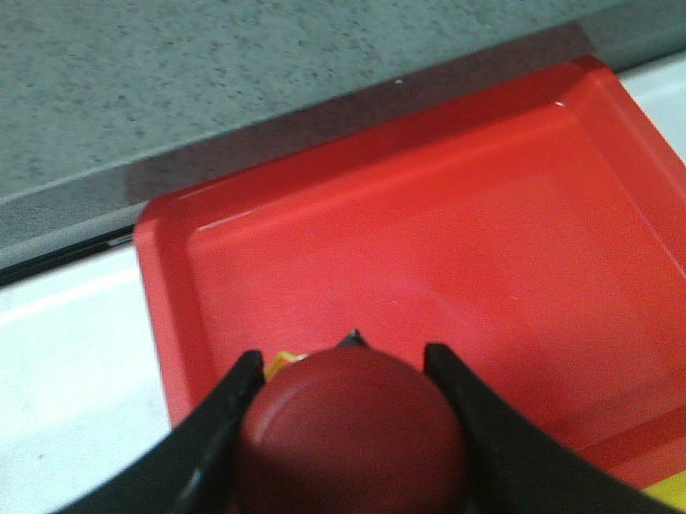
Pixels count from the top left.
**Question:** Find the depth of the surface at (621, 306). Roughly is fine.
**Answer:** Approximately 32 cm

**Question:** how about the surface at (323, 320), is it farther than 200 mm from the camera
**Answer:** Yes

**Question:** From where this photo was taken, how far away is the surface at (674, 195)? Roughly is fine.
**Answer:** Approximately 32 cm

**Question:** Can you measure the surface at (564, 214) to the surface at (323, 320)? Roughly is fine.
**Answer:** Approximately 17 cm

